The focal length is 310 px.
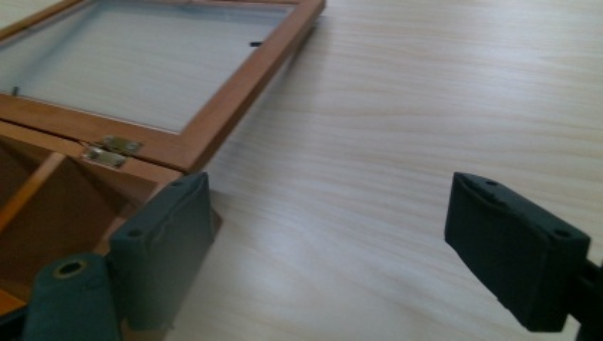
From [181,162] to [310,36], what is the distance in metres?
0.164

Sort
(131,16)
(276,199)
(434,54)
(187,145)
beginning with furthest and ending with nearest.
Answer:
(131,16), (434,54), (276,199), (187,145)

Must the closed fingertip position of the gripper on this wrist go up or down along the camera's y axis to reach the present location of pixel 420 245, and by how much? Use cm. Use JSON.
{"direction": "down", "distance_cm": 3.0}

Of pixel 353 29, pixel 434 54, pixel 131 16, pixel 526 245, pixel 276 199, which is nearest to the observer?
pixel 526 245

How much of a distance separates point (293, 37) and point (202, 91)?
0.077 m

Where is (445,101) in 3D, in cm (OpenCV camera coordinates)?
(9.1, -4.3, 19.4)

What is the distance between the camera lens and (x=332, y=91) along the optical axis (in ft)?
0.691

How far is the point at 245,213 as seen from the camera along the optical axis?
0.561ft

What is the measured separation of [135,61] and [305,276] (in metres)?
0.229

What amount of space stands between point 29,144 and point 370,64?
0.680ft

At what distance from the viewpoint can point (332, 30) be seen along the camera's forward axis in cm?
24.7

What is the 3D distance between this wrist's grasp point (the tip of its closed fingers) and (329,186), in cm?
6.1

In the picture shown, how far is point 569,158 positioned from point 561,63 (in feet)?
0.251

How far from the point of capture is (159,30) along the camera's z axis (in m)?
0.281

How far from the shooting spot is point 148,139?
0.151m

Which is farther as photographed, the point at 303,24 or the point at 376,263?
the point at 303,24

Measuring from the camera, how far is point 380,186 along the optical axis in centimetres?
16.9

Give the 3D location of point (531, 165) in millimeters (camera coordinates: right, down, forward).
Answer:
(123, -2, 164)

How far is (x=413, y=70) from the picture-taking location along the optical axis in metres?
0.212

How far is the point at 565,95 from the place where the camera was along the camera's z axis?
184 millimetres

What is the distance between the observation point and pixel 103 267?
0.060 metres

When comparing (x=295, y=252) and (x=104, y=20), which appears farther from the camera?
(x=104, y=20)

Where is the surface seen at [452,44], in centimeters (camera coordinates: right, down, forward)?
(10.9, -9.0, 22.0)

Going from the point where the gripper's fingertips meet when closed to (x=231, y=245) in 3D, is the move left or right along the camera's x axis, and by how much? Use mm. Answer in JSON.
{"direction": "left", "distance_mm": 46}

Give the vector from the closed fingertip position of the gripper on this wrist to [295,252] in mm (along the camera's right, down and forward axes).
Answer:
(-12, 35, 44)

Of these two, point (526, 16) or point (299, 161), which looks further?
point (526, 16)
